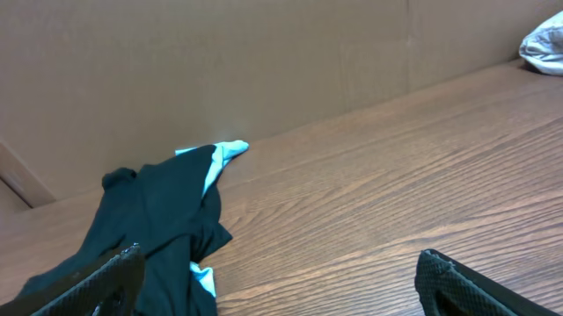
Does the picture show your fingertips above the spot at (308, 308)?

Yes

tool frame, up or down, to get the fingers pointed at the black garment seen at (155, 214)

Down

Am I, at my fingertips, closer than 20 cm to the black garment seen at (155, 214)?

No

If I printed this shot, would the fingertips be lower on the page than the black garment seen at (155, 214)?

Yes

